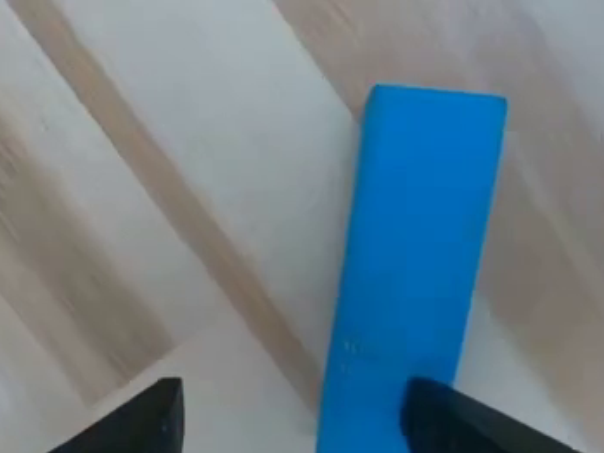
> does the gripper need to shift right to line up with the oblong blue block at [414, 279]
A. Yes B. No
A. Yes
